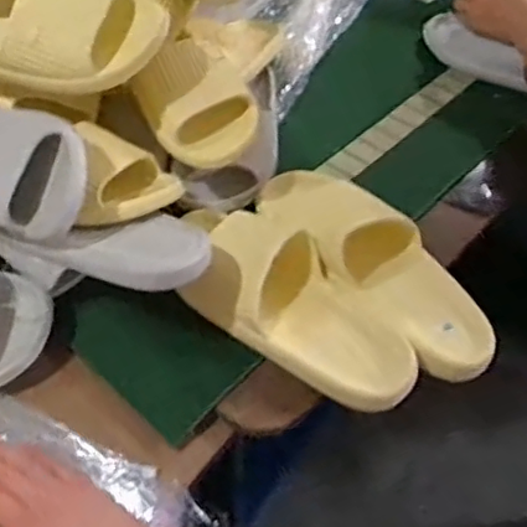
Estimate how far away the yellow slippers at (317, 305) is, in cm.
65.2
